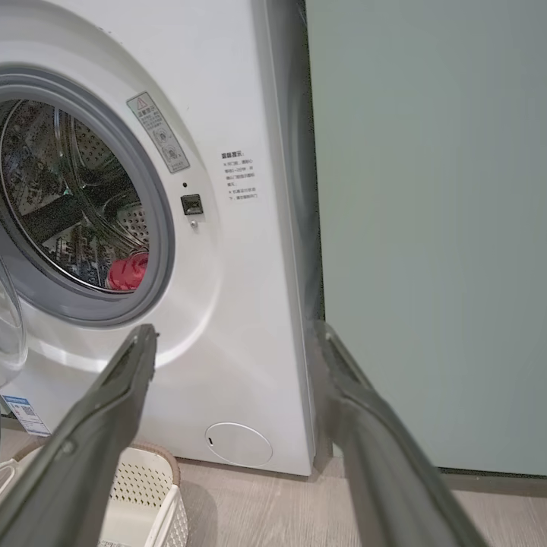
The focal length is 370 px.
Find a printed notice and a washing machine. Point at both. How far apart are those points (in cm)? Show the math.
Printed notice: pixel (142, 105), depth ≈ 36.9 cm
Washing machine: pixel (109, 115), depth ≈ 38.6 cm
Offset across the image ≈ 3.9 cm
Depth offset = 38.6 - 36.9 = 1.7 cm
Distance = sqrt(offset across the image^2 + depth offset^2) = sqrt(3.9^2 + 1.7^2) = 4.3 cm
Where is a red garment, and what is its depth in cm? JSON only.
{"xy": [128, 268], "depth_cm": 62.8}
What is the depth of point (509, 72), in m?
0.28
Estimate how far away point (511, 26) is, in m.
0.26
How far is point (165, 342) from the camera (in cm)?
54.1
